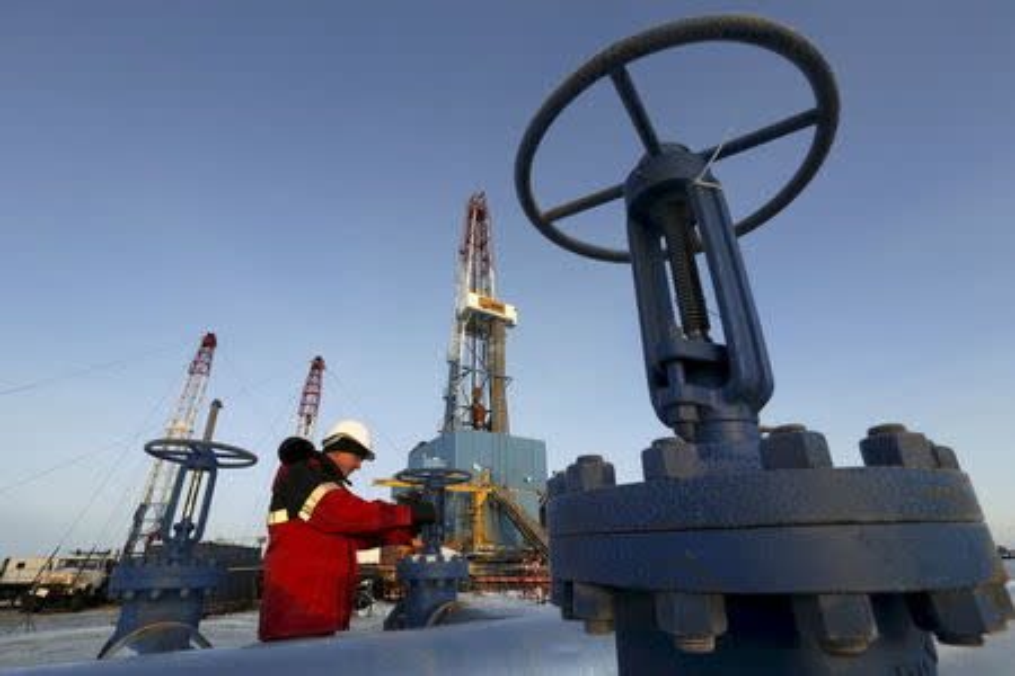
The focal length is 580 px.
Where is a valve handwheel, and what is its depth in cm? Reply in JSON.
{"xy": [648, 134], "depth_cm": 70.7}
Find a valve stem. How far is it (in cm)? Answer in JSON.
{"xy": [682, 267], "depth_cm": 70.2}
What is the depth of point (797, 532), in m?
0.40
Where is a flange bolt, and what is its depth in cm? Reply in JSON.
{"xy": [898, 449], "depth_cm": 43.9}
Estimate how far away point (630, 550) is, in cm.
45.5
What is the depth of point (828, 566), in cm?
39.5
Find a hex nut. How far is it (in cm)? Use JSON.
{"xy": [835, 623], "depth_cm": 38.3}
